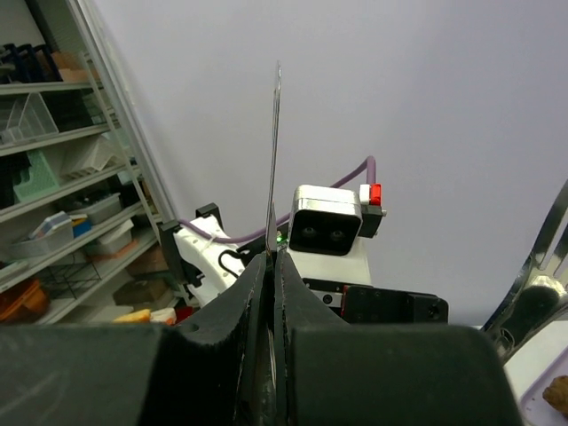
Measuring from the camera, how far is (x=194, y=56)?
0.686 meters

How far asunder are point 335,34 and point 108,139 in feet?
7.584

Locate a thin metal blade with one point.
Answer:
[275,160]

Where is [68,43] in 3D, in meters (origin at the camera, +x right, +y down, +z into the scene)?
(-1.420, -1.123, 2.269)

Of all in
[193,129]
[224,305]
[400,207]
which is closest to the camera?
[224,305]

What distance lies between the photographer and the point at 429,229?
0.702m

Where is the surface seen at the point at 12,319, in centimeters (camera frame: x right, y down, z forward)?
(-135.0, 51.2, 171.5)

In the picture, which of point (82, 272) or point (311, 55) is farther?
point (82, 272)

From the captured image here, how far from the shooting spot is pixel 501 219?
653 millimetres

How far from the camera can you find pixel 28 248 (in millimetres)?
1884

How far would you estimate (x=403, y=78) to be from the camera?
1.964ft

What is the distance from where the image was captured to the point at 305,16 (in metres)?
0.600

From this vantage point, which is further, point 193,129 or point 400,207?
point 193,129

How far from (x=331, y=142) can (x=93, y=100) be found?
2288mm

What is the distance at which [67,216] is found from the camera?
2035 mm

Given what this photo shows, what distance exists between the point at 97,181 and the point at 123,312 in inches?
37.16

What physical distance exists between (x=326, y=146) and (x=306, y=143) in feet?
0.130

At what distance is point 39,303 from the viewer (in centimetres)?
183.4
